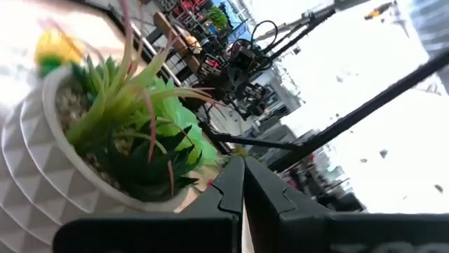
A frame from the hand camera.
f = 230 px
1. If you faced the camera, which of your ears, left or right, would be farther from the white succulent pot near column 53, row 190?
Left.
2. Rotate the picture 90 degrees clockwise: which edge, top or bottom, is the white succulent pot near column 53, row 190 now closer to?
Top.
